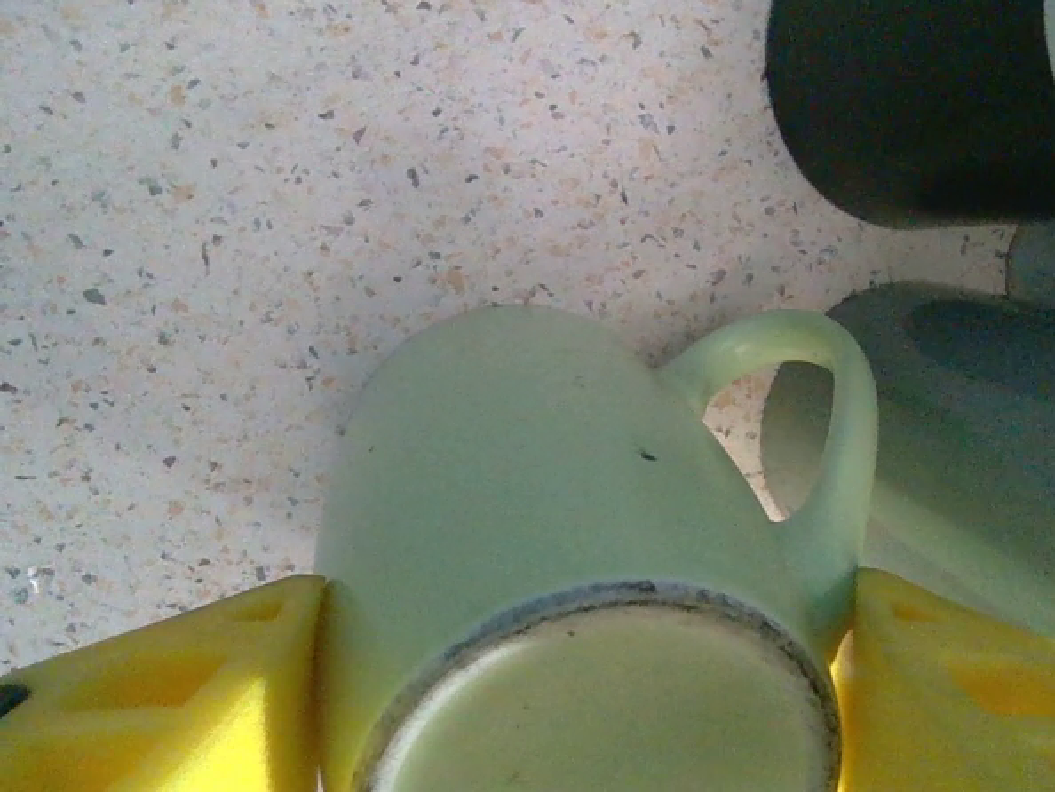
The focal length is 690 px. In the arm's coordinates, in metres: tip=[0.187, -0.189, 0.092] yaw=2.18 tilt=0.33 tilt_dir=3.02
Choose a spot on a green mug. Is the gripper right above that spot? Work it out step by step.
Green mug: pixel (571, 601)
Going straight down, the gripper lands at: (577, 618)
Offset right in the picture ~ -0.005 m
Offset up in the picture ~ 0.016 m
Picture right, in the arm's axes = (cos(yaw), sin(yaw)) = (cos(2.18), sin(2.18)) = (-0.572, 0.820)
Picture up, in the arm's axes = (-sin(yaw), cos(yaw)) = (-0.820, -0.572)
Move = offset right * picture right + offset up * picture up = -0.005 * (-0.572, 0.820) + 0.016 * (-0.820, -0.572) = (-0.010, -0.013) m
Target = tip + move = (0.187, -0.189) + (-0.010, -0.013) = (0.177, -0.202) m
Length of the move = sqrt((-0.010)**2 + (-0.013)**2) = 0.016 m
Lined up (within 0.02 m)? 0.016 < 0.02, so yes
